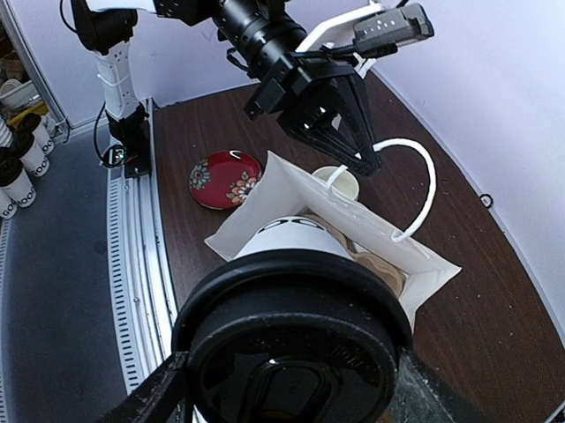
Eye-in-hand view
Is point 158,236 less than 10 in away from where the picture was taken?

no

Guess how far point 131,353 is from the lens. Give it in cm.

about 43 cm

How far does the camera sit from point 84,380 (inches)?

about 15 in

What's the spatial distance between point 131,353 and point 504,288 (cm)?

about 73 cm

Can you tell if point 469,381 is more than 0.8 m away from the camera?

no

